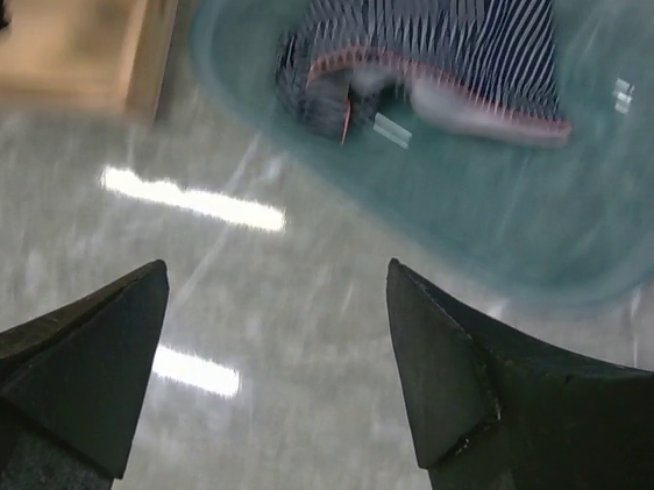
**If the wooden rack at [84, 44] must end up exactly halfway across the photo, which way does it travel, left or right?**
right

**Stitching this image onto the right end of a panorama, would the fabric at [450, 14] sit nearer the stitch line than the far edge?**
no

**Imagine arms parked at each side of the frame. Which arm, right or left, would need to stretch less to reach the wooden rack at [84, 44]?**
left

